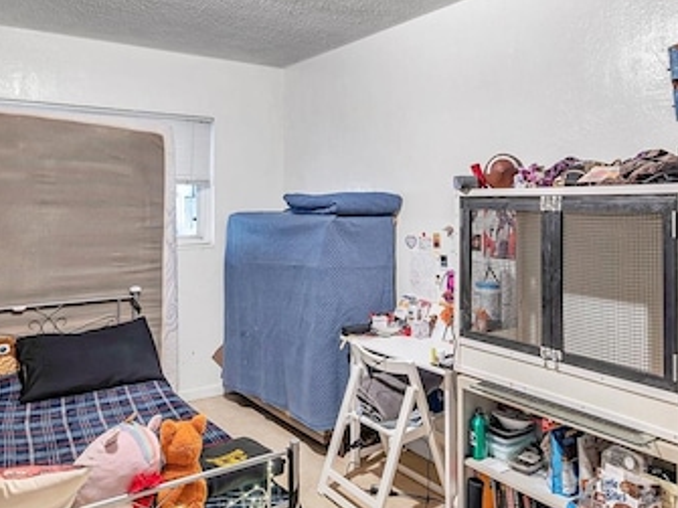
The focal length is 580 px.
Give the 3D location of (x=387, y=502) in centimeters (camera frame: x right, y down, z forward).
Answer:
(23, 123, 305)

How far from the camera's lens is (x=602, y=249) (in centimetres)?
235

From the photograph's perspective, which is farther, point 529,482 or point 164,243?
point 164,243

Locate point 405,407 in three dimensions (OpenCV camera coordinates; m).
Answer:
(0.30, 0.70, 2.81)

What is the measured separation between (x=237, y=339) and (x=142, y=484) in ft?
7.75

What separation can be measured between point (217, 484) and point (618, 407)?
1.43 m

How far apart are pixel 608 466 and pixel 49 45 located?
381 centimetres

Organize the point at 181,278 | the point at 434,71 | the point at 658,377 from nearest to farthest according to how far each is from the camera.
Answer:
the point at 658,377
the point at 434,71
the point at 181,278

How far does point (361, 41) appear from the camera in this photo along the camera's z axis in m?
3.84

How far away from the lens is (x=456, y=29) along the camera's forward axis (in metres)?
3.16

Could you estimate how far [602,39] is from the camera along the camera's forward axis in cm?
249

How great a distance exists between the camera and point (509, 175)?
2.65 metres

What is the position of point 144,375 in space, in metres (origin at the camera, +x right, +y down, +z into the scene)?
(-1.10, 0.67, 3.32)

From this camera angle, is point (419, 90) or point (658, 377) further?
point (419, 90)

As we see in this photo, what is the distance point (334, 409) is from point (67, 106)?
8.59 ft

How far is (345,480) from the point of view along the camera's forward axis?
3025mm

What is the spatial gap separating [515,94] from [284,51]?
1.92m

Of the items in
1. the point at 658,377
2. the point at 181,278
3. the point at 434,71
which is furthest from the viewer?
the point at 181,278

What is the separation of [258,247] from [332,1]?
5.66ft

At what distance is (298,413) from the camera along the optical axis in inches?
141

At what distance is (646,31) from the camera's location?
2341 mm

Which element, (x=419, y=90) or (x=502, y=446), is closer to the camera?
(x=502, y=446)

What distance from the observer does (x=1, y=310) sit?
3.33m
